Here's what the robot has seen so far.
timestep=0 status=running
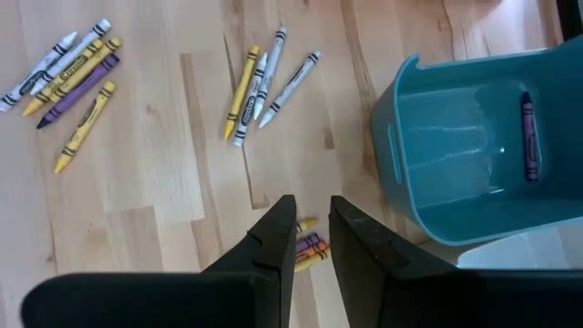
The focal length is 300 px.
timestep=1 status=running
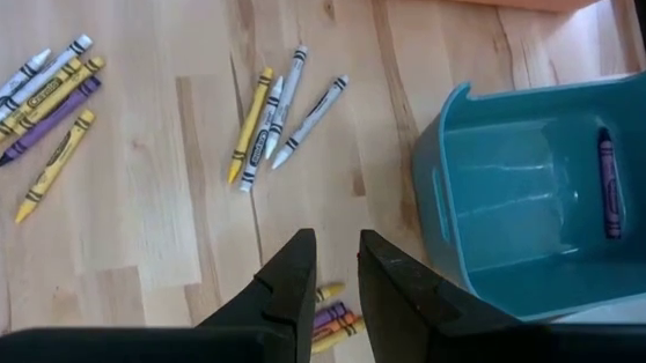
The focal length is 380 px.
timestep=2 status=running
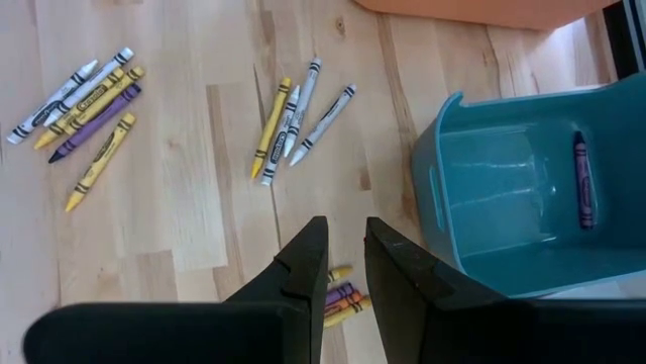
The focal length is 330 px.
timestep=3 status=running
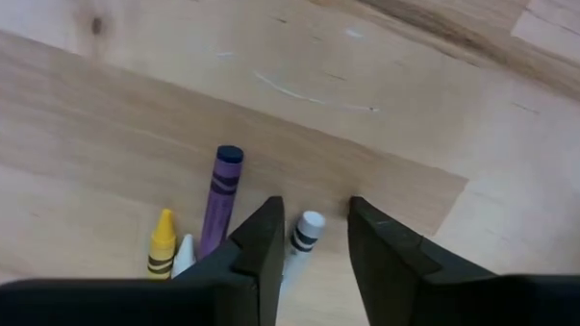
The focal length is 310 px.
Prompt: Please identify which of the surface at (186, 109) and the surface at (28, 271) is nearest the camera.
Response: the surface at (186, 109)

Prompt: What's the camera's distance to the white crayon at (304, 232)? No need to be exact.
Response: 11 cm

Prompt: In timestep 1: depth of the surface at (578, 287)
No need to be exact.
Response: 25 cm

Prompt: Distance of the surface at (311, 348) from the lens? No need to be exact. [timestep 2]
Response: 6 cm

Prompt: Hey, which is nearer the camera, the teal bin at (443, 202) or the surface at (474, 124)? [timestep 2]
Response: the teal bin at (443, 202)

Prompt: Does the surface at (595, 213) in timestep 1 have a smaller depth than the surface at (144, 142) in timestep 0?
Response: no

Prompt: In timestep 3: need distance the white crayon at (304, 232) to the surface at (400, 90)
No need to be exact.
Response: 6 cm

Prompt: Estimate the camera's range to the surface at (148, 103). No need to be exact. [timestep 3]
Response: 9 cm

